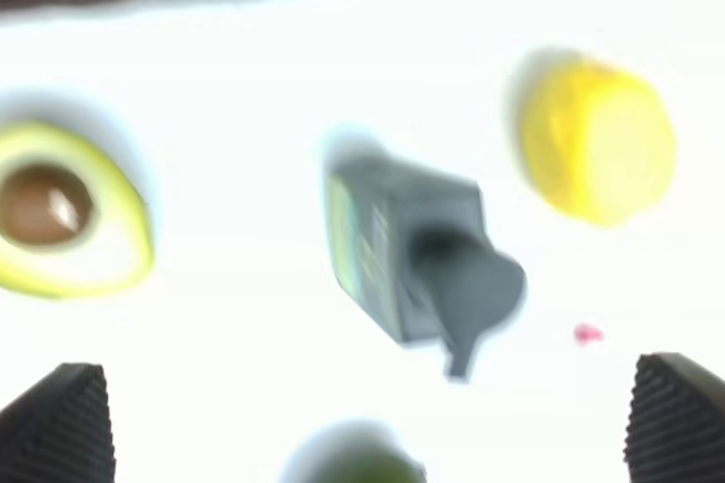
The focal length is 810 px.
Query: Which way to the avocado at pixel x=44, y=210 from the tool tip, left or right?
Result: left
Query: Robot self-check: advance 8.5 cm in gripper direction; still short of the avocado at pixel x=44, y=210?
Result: yes
